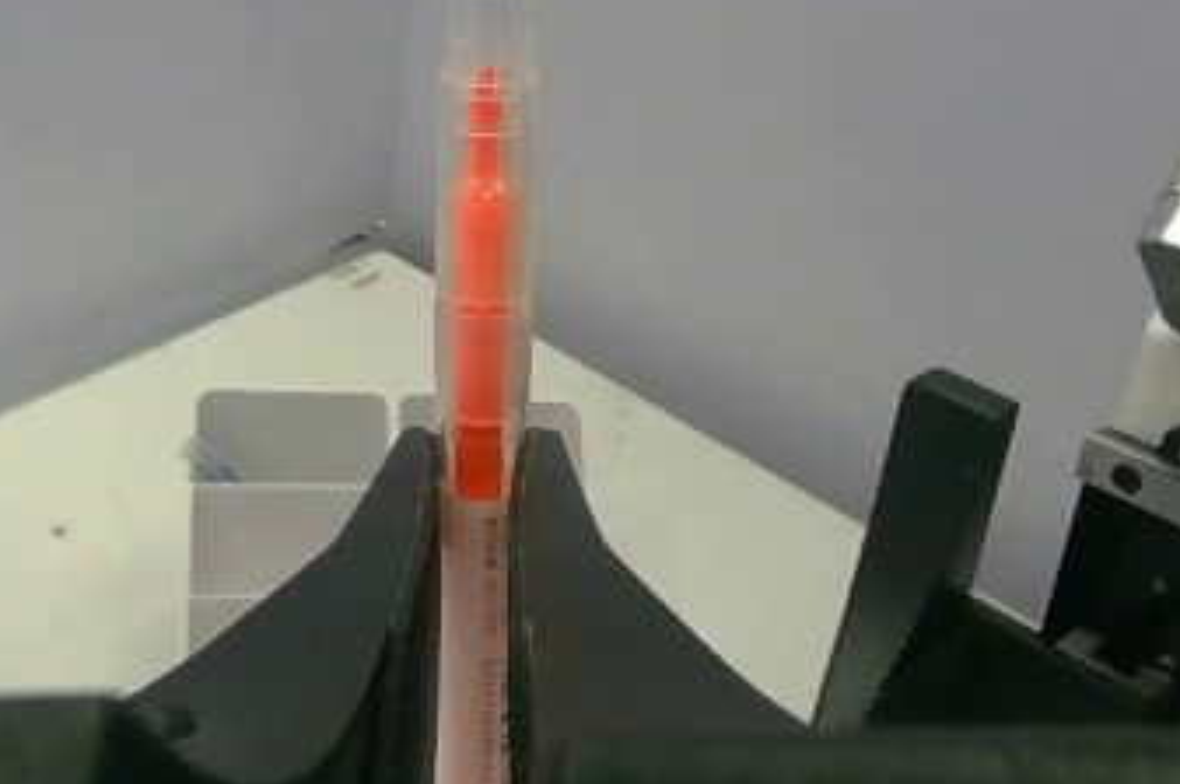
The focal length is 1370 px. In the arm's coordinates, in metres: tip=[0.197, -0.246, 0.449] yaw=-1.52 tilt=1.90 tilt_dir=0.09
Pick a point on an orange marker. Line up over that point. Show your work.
Orange marker: pixel (484, 239)
Spot straight below the gripper: (471, 525)
Gap right in the picture ~ -0.002 m
Gap up in the picture ~ 0.001 m
Picture right, in the arm's axes = (cos(yaw), sin(yaw)) = (cos(-1.52), sin(-1.52)) = (0.051, -0.999)
Picture up, in the arm's axes = (-sin(yaw), cos(yaw)) = (0.999, 0.051)
Move = gap right * picture right + gap up * picture up = -0.002 * (0.051, -0.999) + 0.001 * (0.999, 0.051) = (0.001, 0.002) m
New position = tip + move = (0.197, -0.246) + (0.001, 0.002) = (0.198, -0.244) m
Distance to move = sqrt(0.001**2 + 0.002**2) = 0.002 m
Lined up before moving (within 0.02 m)? 0.002 < 0.02, so yes
